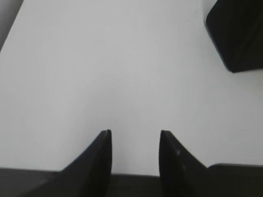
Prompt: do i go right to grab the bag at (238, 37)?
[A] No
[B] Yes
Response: [B]

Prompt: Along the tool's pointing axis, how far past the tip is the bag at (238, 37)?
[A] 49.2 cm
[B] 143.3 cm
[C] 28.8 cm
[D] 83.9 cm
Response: [C]

